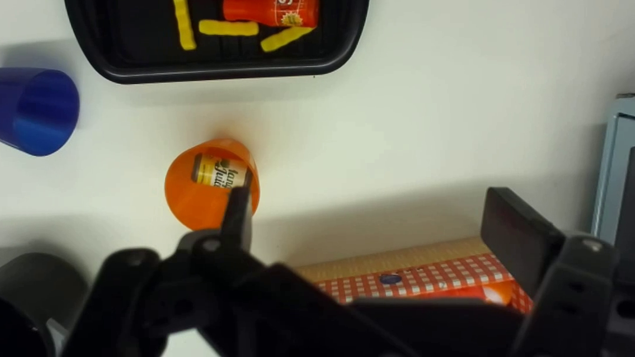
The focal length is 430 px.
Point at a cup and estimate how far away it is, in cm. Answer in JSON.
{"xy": [191, 198], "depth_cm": 37.0}
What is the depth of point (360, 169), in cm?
42.4
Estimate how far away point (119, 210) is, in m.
0.446
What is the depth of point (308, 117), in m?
0.412
